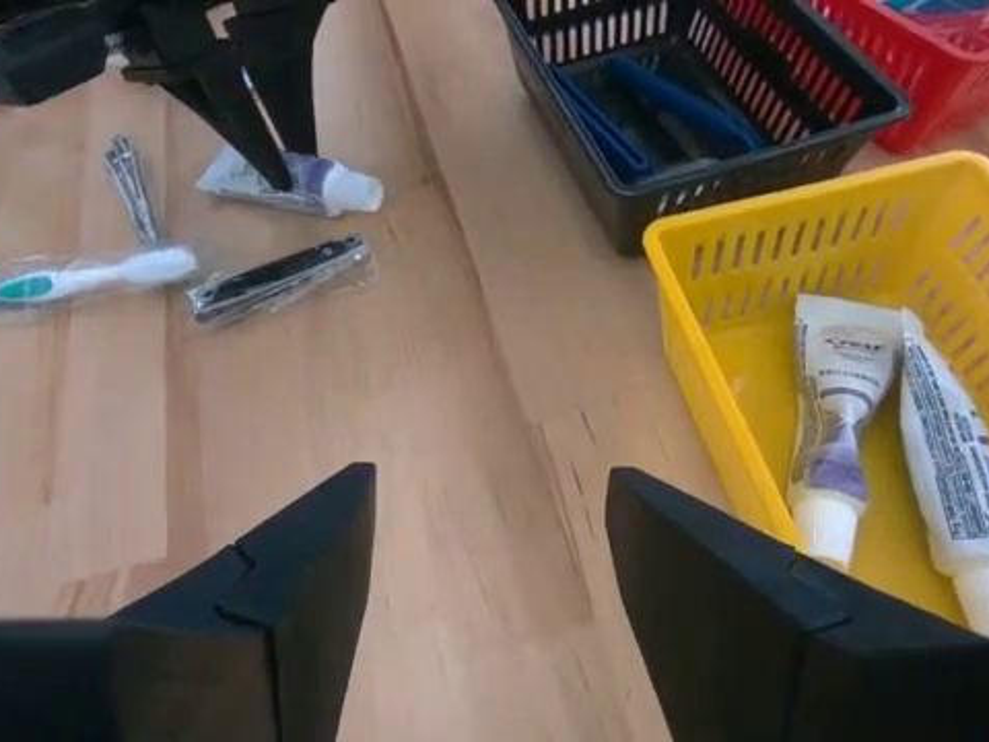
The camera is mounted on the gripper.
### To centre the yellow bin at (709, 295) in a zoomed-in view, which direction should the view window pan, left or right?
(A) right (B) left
(A)

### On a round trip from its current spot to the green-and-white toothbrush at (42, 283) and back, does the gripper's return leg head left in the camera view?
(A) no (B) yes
(A)

